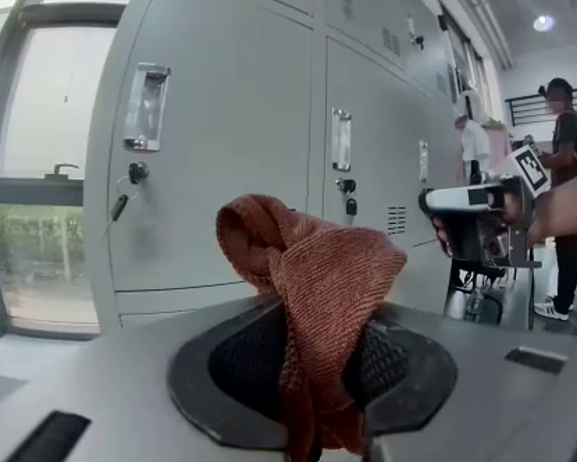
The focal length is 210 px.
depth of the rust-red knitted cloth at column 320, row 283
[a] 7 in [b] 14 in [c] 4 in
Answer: [c] 4 in
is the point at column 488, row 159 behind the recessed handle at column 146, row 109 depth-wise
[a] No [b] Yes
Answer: [b] Yes
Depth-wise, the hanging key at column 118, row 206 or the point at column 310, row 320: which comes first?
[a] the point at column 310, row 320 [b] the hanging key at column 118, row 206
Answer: [a] the point at column 310, row 320
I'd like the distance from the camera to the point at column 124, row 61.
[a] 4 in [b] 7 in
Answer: [b] 7 in
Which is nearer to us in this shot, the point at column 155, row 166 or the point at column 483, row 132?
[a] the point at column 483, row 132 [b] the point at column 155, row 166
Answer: [b] the point at column 155, row 166
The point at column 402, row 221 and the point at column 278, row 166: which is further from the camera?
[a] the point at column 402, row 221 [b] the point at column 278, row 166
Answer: [a] the point at column 402, row 221
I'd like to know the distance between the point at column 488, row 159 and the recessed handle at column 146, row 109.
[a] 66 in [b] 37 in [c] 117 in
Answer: [a] 66 in
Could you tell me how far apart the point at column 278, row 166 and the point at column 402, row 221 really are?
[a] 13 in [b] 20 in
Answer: [a] 13 in
